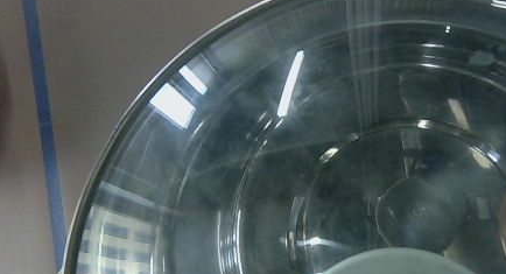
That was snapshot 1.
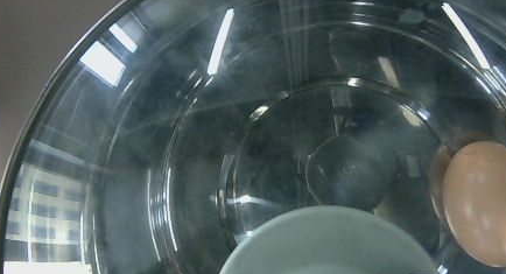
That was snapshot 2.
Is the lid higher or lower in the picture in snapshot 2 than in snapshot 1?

higher

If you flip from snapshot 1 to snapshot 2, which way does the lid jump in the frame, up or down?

up

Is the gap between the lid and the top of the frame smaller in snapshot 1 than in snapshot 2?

no

